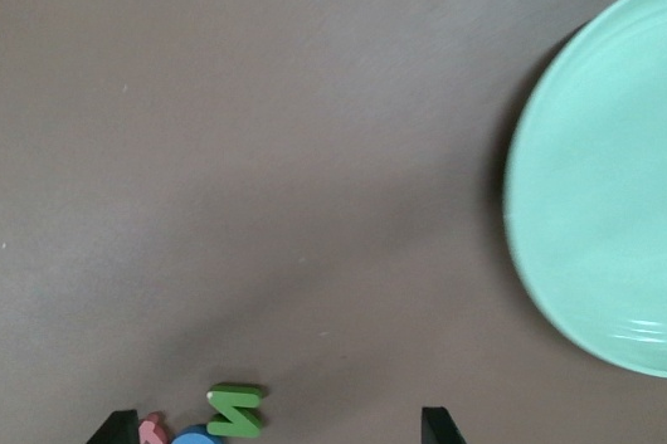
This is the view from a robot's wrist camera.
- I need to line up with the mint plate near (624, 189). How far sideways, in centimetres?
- Right 17.3 cm.
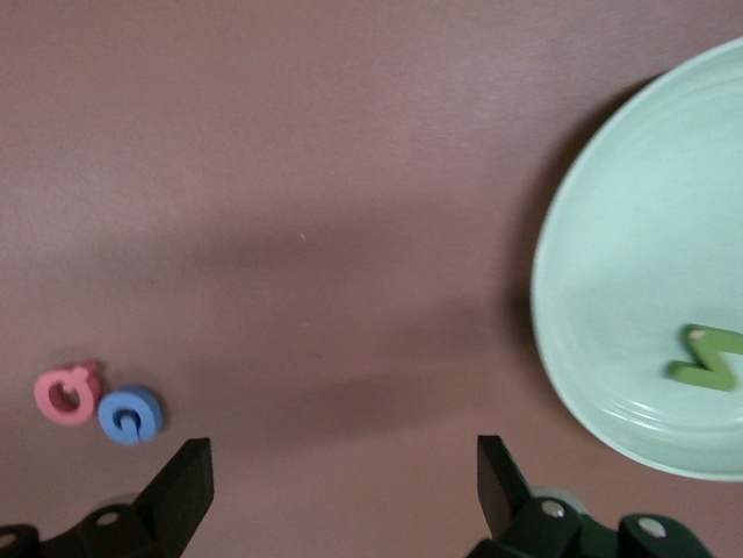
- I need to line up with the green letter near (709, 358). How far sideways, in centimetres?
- Right 17.7 cm.
